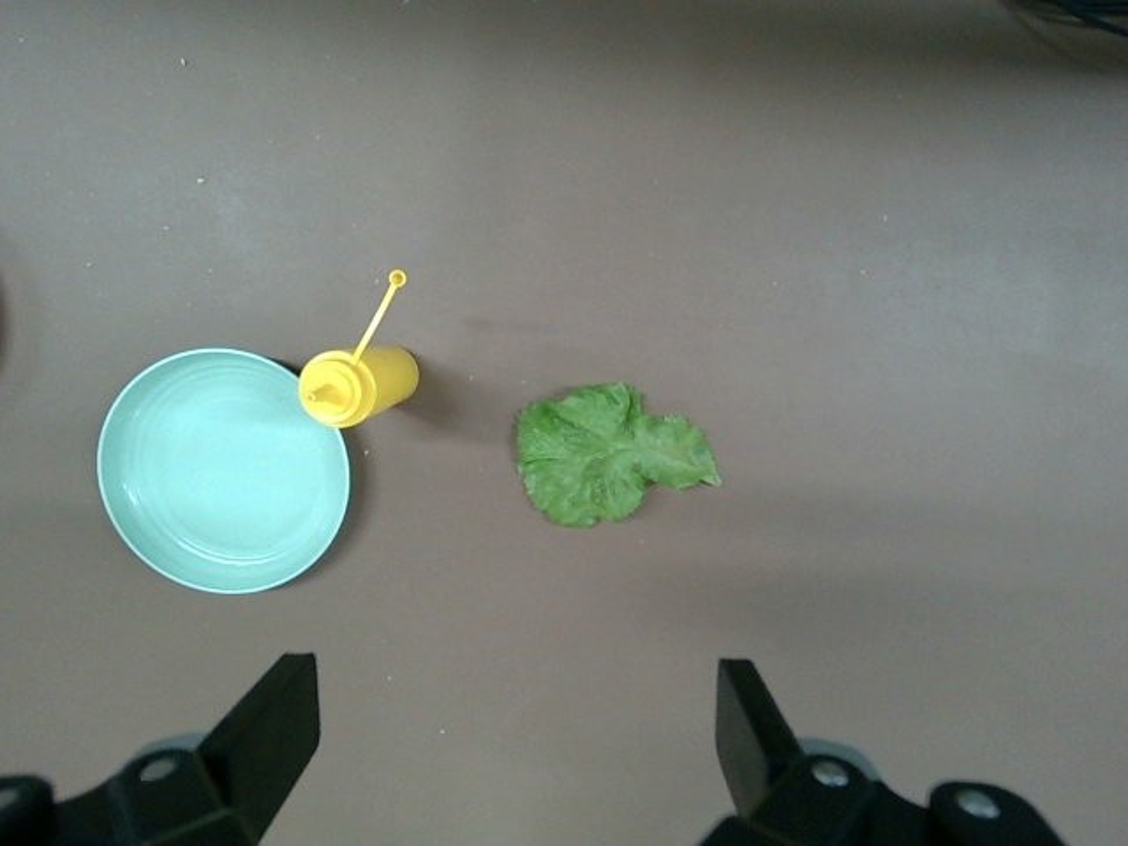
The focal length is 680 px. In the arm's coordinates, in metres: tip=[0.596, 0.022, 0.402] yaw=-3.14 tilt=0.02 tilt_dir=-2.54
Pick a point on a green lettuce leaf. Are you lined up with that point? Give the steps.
Green lettuce leaf: at (589, 448)
Spot straight below the gripper: (542, 449)
Error right in the image: about 0.037 m
Error up in the image: about -0.001 m
Image right, in the arm's axes = (cos(yaw), sin(yaw)) = (cos(-3.14), sin(-3.14)) = (-1.000, -0.002)
Image up, in the arm's axes = (-sin(yaw), cos(yaw)) = (0.002, -1.000)
Move = error right * image right + error up * image up = 0.037 * (-1.000, -0.002) + (-0.001) * (0.002, -1.000) = (-0.037, 0.001) m
Goal = tip + move = (0.596, 0.022) + (-0.037, 0.001) = (0.559, 0.023) m
Distance to move = sqrt((-0.037)^2 + 0.001^2) = 0.037 m
Lined up (within 0.02 m)? 0.037 >= 0.02, so no
